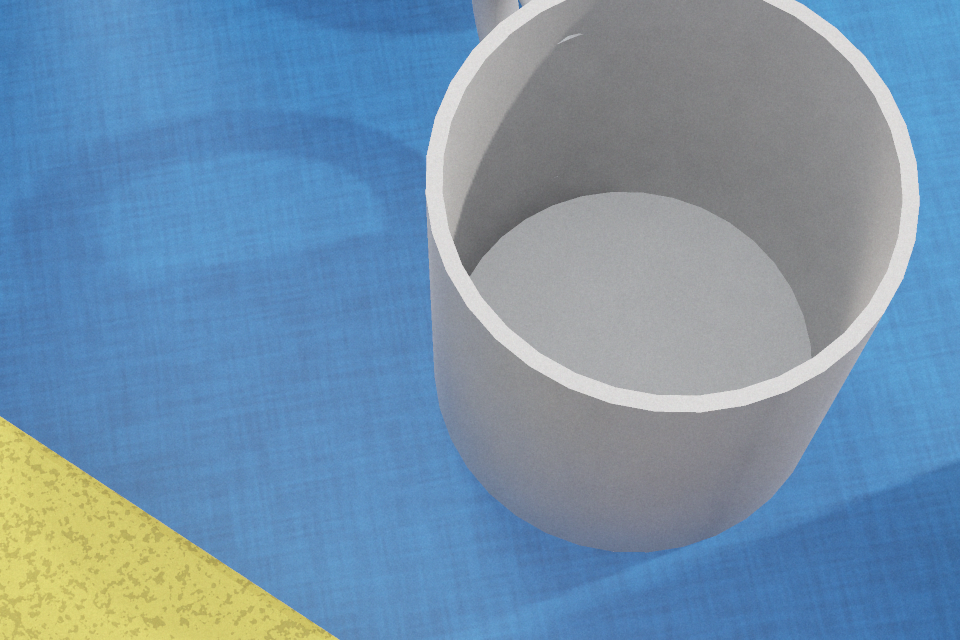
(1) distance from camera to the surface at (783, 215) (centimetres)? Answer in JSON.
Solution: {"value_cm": 40.0}
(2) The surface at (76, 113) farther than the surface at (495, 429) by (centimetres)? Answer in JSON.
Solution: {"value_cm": 7.8}
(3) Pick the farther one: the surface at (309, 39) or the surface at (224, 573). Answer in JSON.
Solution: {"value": "surface at (309, 39)"}
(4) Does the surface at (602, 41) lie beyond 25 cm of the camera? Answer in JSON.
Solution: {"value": true}
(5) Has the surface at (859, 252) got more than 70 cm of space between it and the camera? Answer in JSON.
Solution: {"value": false}
